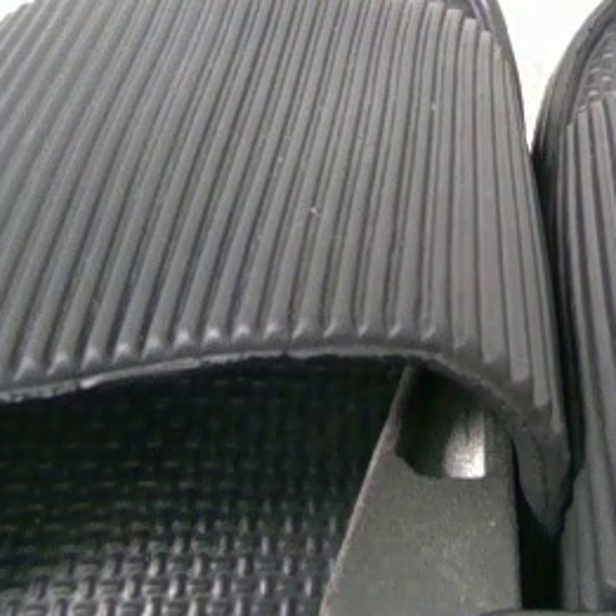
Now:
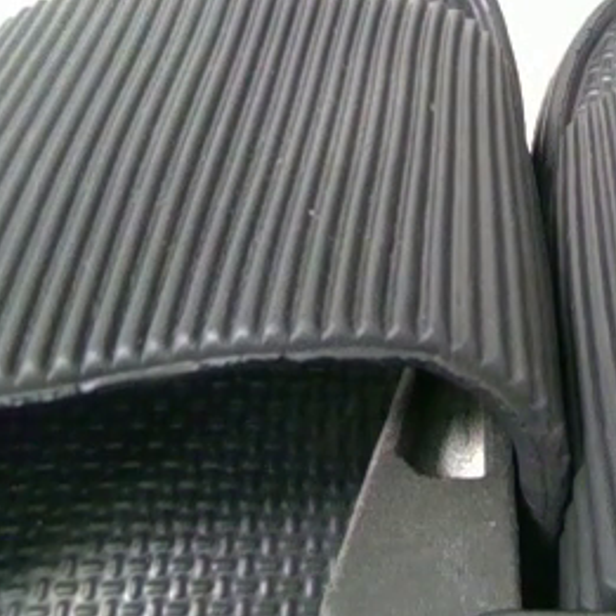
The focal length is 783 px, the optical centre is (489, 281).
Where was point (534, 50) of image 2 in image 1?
hidden
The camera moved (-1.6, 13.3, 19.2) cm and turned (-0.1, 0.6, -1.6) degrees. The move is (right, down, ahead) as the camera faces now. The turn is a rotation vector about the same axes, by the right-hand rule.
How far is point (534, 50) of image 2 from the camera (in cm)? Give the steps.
In image 1: hidden, so can't triangulate
Depth by eye ≈ 39.5 cm
